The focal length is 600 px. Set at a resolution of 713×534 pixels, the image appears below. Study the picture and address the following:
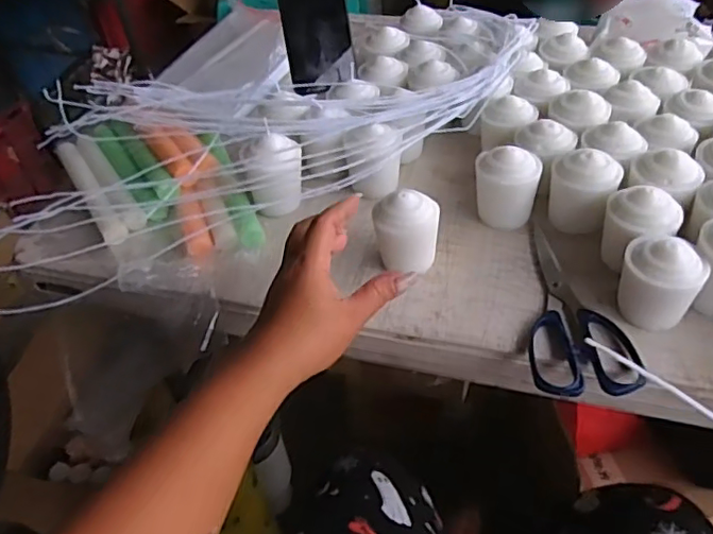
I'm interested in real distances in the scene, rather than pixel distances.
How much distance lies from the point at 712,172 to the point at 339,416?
769mm

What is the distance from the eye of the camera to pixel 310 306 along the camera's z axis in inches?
15.35

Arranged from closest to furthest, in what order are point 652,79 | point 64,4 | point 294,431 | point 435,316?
point 435,316 < point 652,79 < point 294,431 < point 64,4

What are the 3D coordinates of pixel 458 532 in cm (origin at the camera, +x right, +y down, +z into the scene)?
(16.2, 42.2, 97.7)

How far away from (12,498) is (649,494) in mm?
679

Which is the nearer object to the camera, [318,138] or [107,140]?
[318,138]

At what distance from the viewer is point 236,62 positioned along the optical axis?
2.462 feet

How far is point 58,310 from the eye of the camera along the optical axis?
56.4 centimetres

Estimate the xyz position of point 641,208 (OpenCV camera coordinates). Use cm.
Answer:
(22.7, -4.7, 47.9)

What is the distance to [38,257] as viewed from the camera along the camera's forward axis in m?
0.593

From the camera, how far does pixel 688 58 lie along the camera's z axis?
65.4 centimetres

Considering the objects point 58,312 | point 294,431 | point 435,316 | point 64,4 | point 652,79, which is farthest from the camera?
point 64,4

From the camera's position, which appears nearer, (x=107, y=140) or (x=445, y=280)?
(x=445, y=280)

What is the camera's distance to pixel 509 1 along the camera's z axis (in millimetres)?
2228

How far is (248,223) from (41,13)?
59.59 inches

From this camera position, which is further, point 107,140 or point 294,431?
point 294,431

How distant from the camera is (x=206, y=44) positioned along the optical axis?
0.775 m

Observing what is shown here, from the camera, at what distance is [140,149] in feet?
2.180

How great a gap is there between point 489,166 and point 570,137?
3.68 inches

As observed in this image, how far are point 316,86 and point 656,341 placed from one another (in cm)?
44.3

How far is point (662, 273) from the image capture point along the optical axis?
441 mm

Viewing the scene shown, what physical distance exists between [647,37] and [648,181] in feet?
0.947

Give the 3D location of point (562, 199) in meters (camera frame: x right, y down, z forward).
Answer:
(0.186, -0.061, 0.539)
